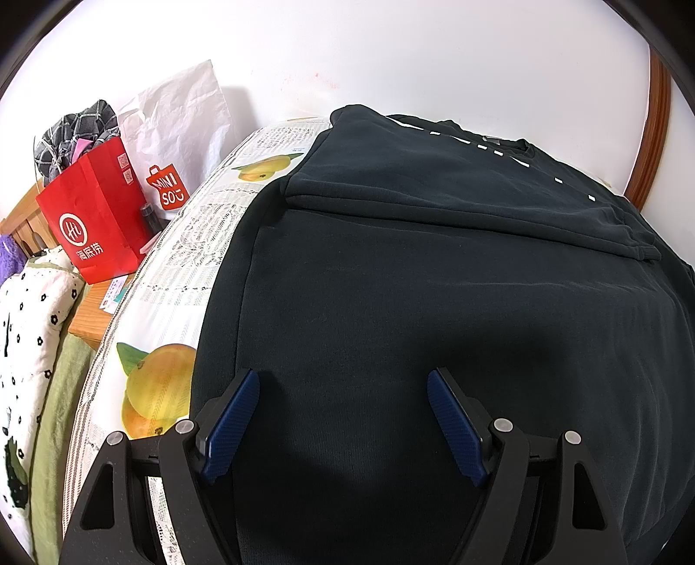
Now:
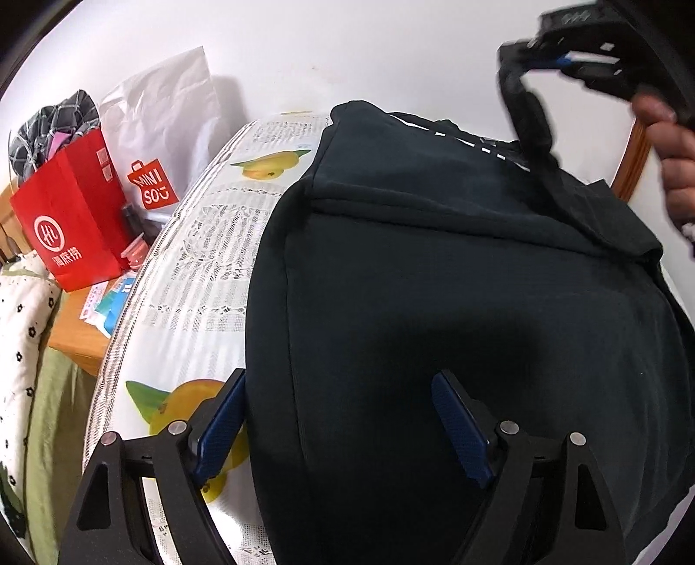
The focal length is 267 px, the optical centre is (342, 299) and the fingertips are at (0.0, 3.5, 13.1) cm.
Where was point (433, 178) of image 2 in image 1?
[413, 175]
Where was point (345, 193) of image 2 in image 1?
[320, 189]
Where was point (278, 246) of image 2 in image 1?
[250, 238]
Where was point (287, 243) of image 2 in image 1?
[259, 235]
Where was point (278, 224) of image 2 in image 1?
[251, 218]
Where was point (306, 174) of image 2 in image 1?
[289, 173]
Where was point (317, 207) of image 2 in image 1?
[293, 203]
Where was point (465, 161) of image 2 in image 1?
[456, 158]
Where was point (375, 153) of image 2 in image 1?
[358, 153]
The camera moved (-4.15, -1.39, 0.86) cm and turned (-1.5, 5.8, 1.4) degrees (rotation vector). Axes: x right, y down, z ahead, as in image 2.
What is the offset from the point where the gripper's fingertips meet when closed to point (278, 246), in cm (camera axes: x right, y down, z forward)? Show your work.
Same point in image 1: (250, 238)
Lens distortion: small
Without the rotation = (250, 238) rotated by (1.5, -5.8, -1.4) degrees = (216, 231)
Parallax in x = 216 − 278 = -62 px
Pixels from centre = 216 − 342 = -126 px
Depth = (focal length × move right − pixels from centre × move ahead) / parallax = (267 × (-4.15) − (-126) × 0.86) / (-62) = (-1108.05 − (-108.36)) / (-62) = -999.69 / (-62) = 16.1 cm
Right of the camera ≈ -4.0 cm
Down from the camera ≈ -3.3 cm
Offset = (right, down, depth) − fingertips = (-4.0, -3.3, 16.1) − (0.0, 3.5, 13.1) = (-4.0, -6.8, 3.0) cm
Between the fingers? no
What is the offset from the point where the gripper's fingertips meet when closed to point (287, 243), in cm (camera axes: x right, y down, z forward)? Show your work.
Same point in image 1: (259, 235)
Lens distortion: small
Without the rotation = (259, 235) rotated by (1.5, -5.8, -1.4) degrees = (226, 227)
Parallax in x = 226 − 287 = -61 px
Pixels from centre = 226 − 342 = -116 px
Depth = (focal length × move right − pixels from centre × move ahead) / parallax = (267 × (-4.15) − (-116) × 0.86) / (-61) = (-1108.05 − (-99.76)) / (-61) = -1008.29 / (-61) = 16.5 cm
Right of the camera = (x − centre x) × depth / focal length = (287 − 342) × 16.5 / 267 = -3.4 cm
Down from the camera = (y − centre y) × depth / focal length = (243 − 299) × 16.5 / 267 = -3.5 cm
Offset = (right, down, depth) − fingertips = (-3.4, -3.5, 16.5) − (0.0, 3.5, 13.1) = (-3.4, -7.0, 3.4) cm
Between the fingers? no
